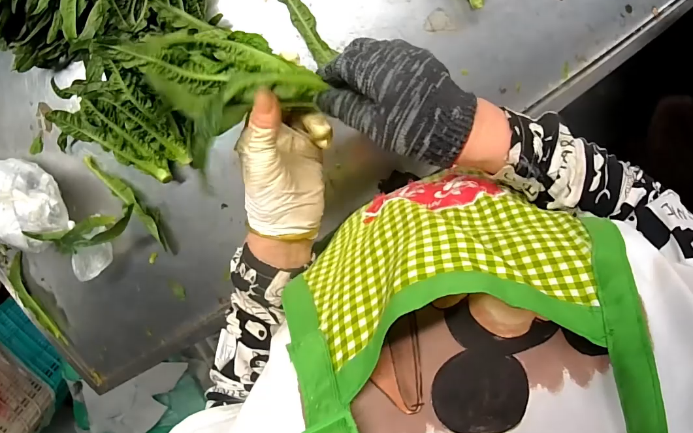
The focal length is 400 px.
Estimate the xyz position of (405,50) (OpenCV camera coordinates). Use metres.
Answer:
(0.047, -0.123, 0.279)

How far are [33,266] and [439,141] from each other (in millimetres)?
614

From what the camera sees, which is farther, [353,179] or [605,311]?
[353,179]

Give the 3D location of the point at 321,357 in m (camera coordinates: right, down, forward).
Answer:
(-0.013, 0.081, 0.219)

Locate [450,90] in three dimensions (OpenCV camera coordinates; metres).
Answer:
(0.082, -0.096, 0.290)

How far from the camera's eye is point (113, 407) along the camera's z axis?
0.990 meters

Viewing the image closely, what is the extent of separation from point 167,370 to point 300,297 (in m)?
0.935

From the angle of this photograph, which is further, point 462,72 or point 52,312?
point 52,312

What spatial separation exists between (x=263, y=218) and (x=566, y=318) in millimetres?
229

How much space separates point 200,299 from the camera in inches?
20.42

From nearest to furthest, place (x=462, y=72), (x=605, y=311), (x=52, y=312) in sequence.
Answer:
(x=605, y=311), (x=462, y=72), (x=52, y=312)

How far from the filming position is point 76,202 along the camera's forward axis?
0.470 m

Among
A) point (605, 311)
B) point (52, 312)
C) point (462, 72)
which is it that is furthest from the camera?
point (52, 312)

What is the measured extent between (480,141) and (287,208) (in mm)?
156

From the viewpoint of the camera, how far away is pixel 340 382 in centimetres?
20.3

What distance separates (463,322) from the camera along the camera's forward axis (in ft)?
0.706

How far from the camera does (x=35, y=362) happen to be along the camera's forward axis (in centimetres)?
103.0

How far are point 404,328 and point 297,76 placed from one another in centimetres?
20.0

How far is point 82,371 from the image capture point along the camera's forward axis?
54.4 cm

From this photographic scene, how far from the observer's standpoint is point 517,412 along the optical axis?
166 mm

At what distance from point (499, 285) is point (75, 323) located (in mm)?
627

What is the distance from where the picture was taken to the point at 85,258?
44.3 centimetres
